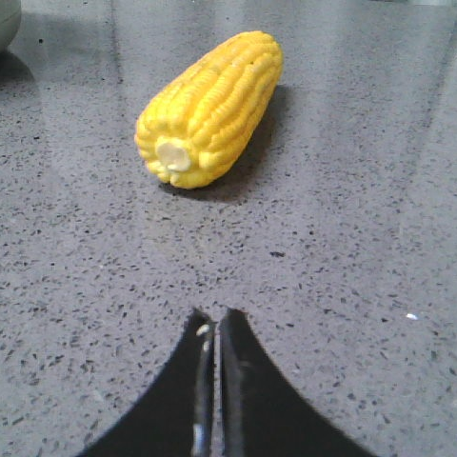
[request] How far forward must the end effector still travel before its fingertips come level with the corn @ (209, 107), in inches?
[reply] 5 inches
